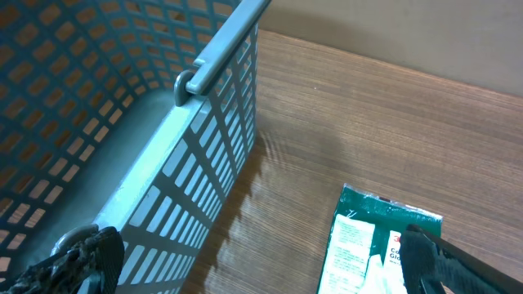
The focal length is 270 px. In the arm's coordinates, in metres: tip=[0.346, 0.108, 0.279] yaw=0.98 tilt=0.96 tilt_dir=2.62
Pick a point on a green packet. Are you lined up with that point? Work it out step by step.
Green packet: pixel (371, 220)
Spot straight below the gripper: (281, 279)
Gap right in the image ~ 0.126 m
Gap up in the image ~ 0.072 m
Image right, in the arm's axes = (cos(yaw), sin(yaw)) = (cos(0.98), sin(0.98)) = (0.557, 0.830)
Image up, in the arm's axes = (-sin(yaw), cos(yaw)) = (-0.830, 0.557)
Move = gap right * image right + gap up * image up = 0.126 * (0.557, 0.830) + 0.072 * (-0.830, 0.557) = (0.010, 0.145) m
New position = tip + move = (0.346, 0.108) + (0.010, 0.145) = (0.356, 0.253) m
Length of the move = sqrt(0.010**2 + 0.145**2) = 0.145 m
Lined up (within 0.02 m)? 0.145 >= 0.02, so no
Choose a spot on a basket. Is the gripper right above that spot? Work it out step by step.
Basket: pixel (127, 82)
Spot straight below the gripper: (281, 279)
Gap right in the image ~ -0.238 m
Gap up in the image ~ 0.278 m
Image right, in the arm's axes = (cos(yaw), sin(yaw)) = (cos(0.98), sin(0.98)) = (0.557, 0.830)
Image up, in the arm's axes = (-sin(yaw), cos(yaw)) = (-0.830, 0.557)
Move = gap right * image right + gap up * image up = -0.238 * (0.557, 0.830) + 0.278 * (-0.830, 0.557) = (-0.363, -0.043) m
New position = tip + move = (0.346, 0.108) + (-0.363, -0.043) = (-0.017, 0.065) m
Length of the move = sqrt((-0.363)**2 + (-0.043)**2) = 0.366 m
Lined up (within 0.02 m)? 0.366 >= 0.02, so no
